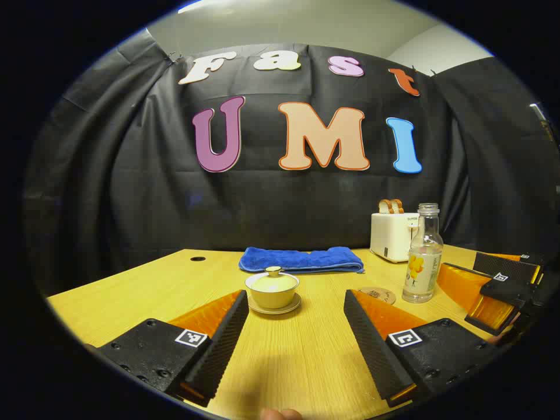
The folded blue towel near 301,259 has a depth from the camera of 46.7cm.
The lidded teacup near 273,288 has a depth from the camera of 25.0cm.
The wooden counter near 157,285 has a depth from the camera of 31.9cm.
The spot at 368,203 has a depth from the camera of 63.8cm.
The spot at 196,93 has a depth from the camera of 65.9cm.
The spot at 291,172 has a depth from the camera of 65.1cm.
